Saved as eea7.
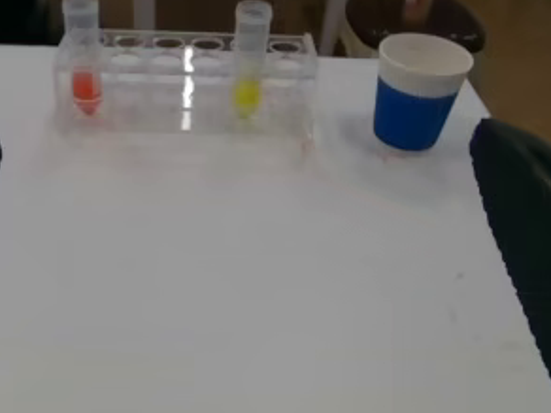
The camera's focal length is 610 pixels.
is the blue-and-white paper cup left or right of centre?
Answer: right
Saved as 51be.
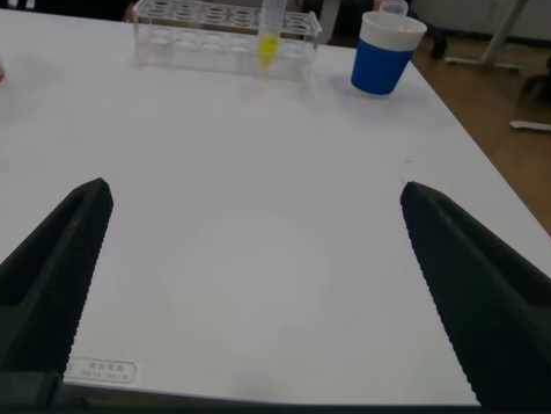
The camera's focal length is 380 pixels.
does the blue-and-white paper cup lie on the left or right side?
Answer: right
